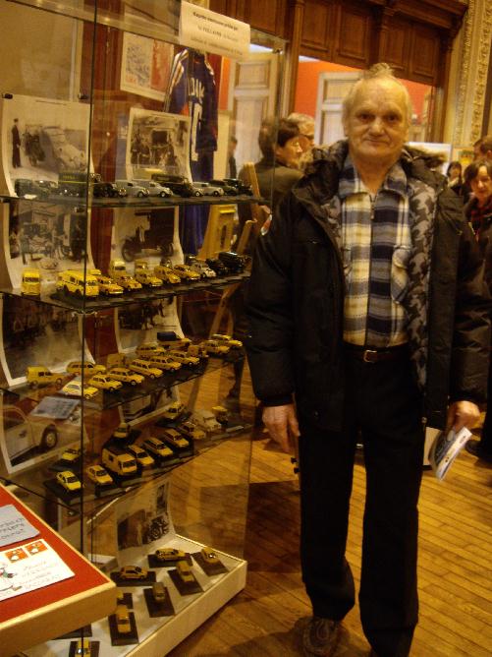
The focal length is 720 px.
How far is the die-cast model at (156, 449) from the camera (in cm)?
203.5
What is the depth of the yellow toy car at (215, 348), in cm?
227.2
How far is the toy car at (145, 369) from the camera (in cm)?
187.6
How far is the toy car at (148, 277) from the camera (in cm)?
184.5
